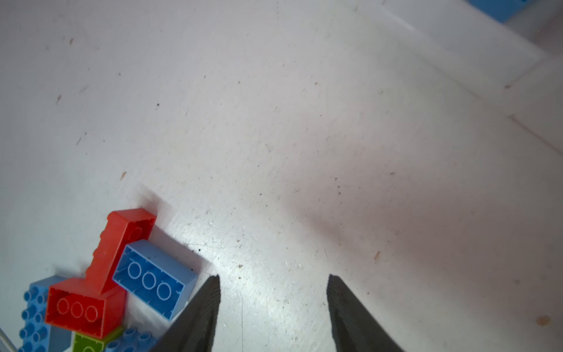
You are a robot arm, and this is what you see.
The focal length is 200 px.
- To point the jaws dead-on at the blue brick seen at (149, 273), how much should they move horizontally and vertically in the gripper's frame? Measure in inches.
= left 4.0, down 2.3
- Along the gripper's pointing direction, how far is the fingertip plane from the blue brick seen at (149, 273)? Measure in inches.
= 2.1
